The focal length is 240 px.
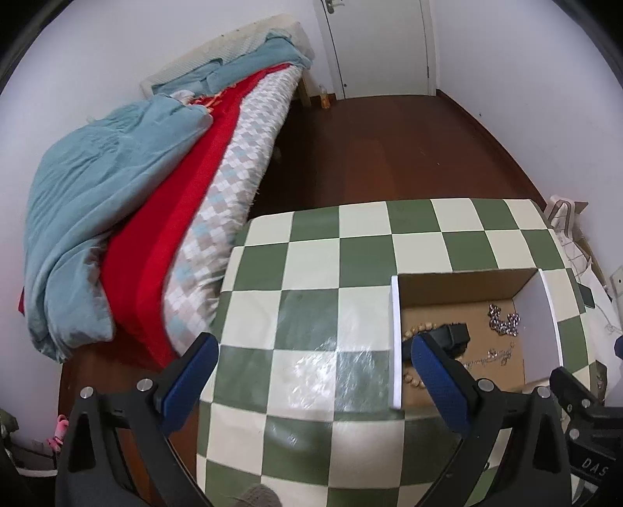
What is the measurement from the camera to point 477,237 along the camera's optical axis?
0.285 metres

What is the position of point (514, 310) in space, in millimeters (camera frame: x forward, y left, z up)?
(215, -250, -57)

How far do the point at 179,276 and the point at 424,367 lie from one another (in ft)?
1.181

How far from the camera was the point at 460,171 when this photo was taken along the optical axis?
3.189 ft

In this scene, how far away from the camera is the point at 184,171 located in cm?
49.3

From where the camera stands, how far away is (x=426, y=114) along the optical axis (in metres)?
1.353

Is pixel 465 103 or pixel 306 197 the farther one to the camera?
pixel 465 103

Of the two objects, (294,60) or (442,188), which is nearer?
(442,188)

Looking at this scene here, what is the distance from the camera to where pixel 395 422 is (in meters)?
0.194

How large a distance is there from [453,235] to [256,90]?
42.10 inches

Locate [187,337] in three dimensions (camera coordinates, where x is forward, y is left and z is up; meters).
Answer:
(0.313, 0.191, -0.111)

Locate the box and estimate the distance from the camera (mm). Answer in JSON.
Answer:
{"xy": [395, 343], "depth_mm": 177}

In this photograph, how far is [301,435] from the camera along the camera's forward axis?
20.6 cm

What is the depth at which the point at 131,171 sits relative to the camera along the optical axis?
1.412 feet

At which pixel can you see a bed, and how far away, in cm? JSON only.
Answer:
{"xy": [129, 218], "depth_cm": 42.3}

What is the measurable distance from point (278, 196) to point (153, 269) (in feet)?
2.821

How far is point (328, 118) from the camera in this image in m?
1.534

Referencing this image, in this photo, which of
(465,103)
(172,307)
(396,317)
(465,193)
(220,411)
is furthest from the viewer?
(465,103)

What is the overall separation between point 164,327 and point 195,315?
2.28 inches
